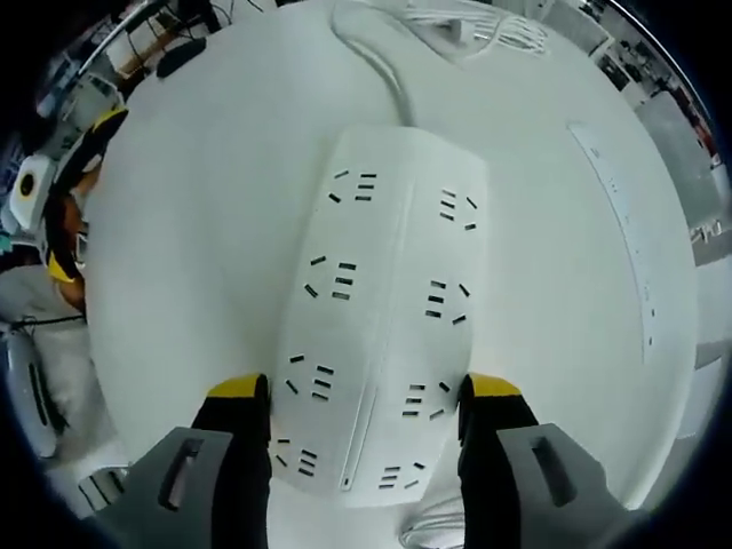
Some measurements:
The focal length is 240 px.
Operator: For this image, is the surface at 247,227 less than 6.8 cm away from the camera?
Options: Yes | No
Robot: No
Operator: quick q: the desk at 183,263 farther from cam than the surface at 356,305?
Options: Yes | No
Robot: Yes
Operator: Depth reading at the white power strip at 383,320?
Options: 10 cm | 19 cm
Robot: 10 cm
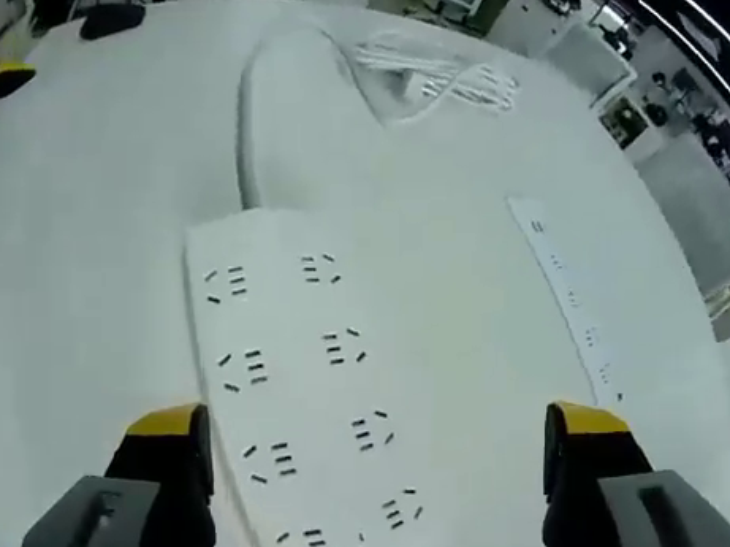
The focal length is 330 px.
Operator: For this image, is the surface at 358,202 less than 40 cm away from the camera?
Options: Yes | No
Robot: Yes
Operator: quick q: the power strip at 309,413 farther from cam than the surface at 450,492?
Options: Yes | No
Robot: No
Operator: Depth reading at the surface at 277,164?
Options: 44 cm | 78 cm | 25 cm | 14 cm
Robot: 25 cm
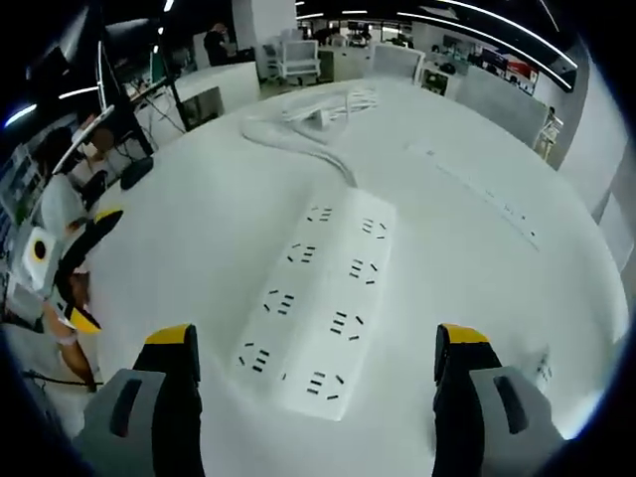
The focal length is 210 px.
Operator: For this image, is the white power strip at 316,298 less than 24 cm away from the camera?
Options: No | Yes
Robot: Yes
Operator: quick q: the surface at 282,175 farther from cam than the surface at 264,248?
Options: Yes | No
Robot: Yes
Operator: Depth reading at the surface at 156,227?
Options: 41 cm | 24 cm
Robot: 24 cm
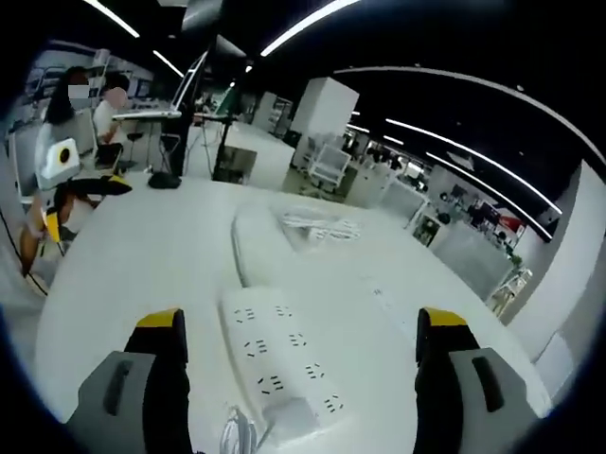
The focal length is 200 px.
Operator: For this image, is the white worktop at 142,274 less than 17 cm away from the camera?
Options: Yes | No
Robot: No
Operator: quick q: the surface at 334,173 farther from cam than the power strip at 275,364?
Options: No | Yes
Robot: Yes
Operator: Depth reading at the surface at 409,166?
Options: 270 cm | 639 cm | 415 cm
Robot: 415 cm
